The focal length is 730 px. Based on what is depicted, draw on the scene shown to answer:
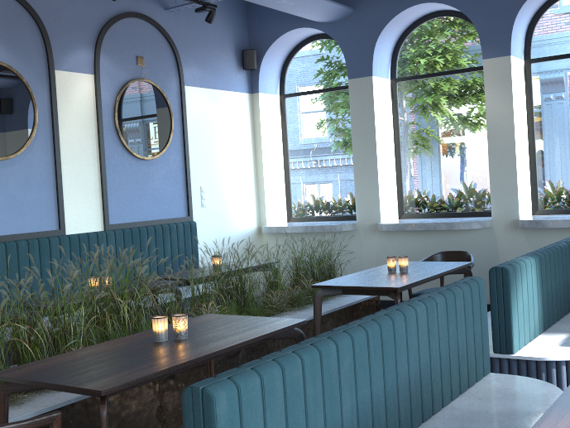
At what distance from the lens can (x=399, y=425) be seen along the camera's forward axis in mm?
2892

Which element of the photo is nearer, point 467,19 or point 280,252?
point 467,19

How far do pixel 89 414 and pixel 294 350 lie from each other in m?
1.94

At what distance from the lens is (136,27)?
7674 mm

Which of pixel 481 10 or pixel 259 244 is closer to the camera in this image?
pixel 481 10

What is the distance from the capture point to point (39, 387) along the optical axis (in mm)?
3185

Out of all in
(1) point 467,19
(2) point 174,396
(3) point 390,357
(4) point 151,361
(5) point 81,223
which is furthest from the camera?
(1) point 467,19

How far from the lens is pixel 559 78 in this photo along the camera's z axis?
7697mm

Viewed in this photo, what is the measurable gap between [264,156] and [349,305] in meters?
3.63

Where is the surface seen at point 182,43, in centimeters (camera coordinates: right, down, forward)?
(-116, -192, 826)

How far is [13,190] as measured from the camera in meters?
6.40

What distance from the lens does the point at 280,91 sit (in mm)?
9662

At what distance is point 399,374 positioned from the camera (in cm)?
289

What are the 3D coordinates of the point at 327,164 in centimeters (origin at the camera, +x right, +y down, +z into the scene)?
(54, -63, 935)

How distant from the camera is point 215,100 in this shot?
872 cm

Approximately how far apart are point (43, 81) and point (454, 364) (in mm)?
4841

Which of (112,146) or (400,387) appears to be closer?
(400,387)

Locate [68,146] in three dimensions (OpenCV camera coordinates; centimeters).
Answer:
(-203, -63, 690)

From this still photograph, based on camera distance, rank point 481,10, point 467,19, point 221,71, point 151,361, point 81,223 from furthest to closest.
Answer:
point 221,71, point 467,19, point 481,10, point 81,223, point 151,361

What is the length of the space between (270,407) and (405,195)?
269 inches

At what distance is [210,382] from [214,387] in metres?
0.03

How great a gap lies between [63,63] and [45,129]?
2.21 feet

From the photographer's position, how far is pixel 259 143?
367 inches
